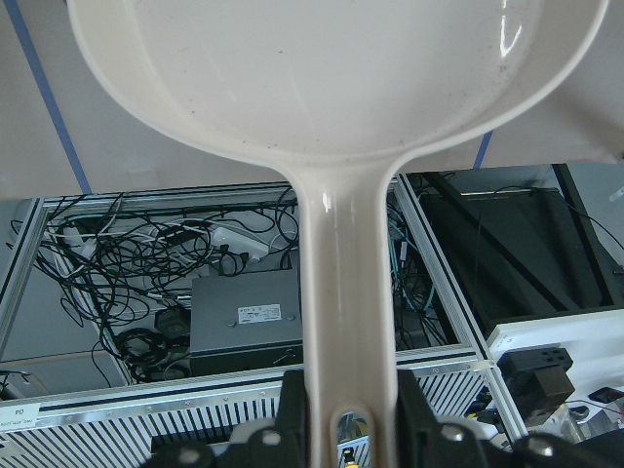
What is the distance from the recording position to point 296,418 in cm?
12.5

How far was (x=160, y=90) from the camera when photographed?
0.674 feet

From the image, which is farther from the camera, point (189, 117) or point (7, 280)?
point (7, 280)

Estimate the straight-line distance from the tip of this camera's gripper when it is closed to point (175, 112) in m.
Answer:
0.141

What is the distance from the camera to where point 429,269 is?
0.941 m

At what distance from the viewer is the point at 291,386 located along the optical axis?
144mm

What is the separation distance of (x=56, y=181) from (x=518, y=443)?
0.563m

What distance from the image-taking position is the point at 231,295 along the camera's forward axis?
2.908ft

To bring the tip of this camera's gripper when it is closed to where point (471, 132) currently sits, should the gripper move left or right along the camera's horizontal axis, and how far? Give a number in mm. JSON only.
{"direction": "right", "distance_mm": 41}

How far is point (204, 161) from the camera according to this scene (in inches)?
21.64

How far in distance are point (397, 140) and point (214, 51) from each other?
0.312 feet

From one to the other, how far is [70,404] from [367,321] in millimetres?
700

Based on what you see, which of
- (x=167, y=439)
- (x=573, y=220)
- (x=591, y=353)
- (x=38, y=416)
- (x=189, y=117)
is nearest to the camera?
(x=189, y=117)

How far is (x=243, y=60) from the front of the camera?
0.214m

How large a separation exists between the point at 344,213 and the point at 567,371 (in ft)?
3.105

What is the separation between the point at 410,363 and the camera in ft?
2.537

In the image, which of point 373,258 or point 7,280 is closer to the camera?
point 373,258

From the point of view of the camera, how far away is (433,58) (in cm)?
21.0

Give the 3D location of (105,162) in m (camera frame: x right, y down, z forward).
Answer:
(-0.242, -0.083, 0.527)

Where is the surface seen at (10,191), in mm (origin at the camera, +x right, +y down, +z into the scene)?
(-356, -50, 529)

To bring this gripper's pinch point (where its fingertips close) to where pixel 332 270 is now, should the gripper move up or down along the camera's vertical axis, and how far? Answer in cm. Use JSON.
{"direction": "up", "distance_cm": 4.6}

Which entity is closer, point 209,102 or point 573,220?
point 209,102

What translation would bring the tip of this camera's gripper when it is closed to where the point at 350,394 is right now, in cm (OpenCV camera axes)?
(0.0, -0.7, -1.6)

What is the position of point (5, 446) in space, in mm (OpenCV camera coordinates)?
(-476, 327, 692)

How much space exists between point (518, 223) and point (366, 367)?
3.712 feet

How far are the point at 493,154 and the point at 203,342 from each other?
566 mm

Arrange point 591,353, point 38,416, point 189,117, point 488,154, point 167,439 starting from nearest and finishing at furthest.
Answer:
1. point 189,117
2. point 488,154
3. point 38,416
4. point 167,439
5. point 591,353
